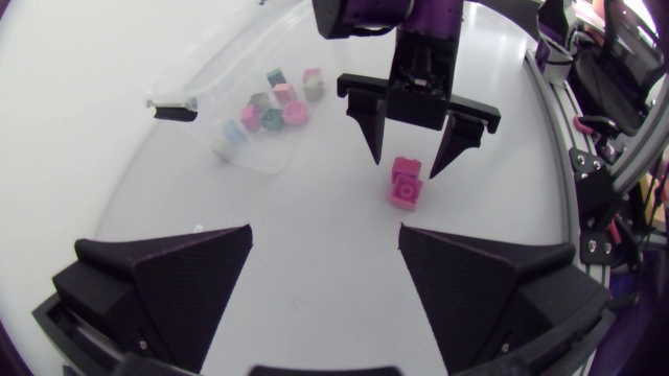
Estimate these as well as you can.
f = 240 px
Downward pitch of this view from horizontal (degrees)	60 deg
